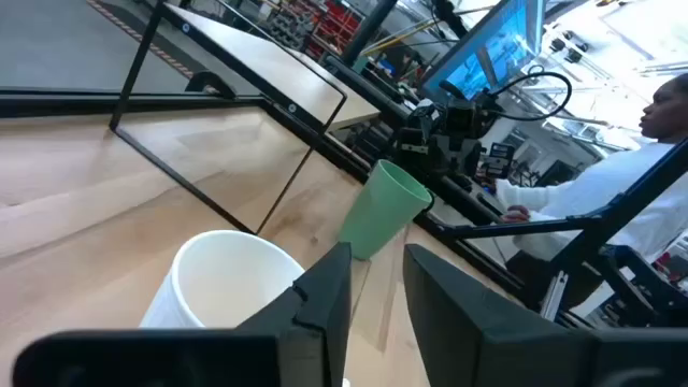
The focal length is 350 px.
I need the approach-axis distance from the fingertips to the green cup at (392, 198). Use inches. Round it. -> 15
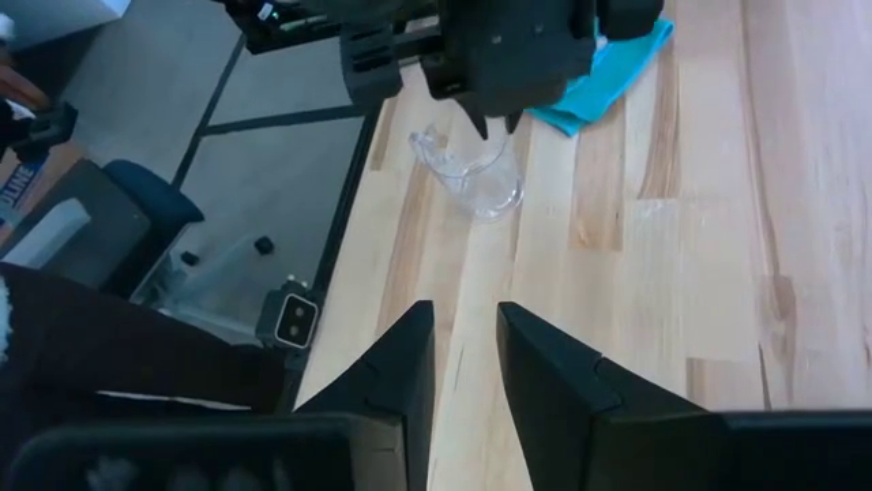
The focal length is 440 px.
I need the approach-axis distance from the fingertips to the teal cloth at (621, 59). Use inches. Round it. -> 14
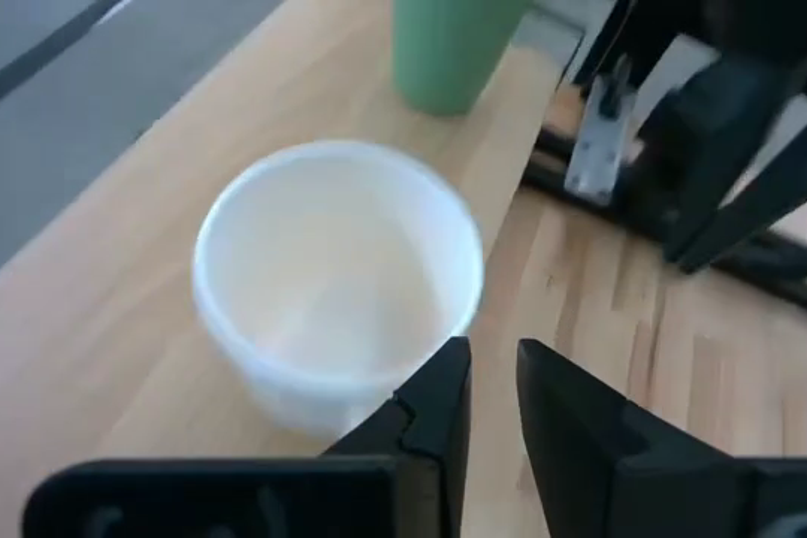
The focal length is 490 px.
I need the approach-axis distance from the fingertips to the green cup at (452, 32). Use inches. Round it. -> 7
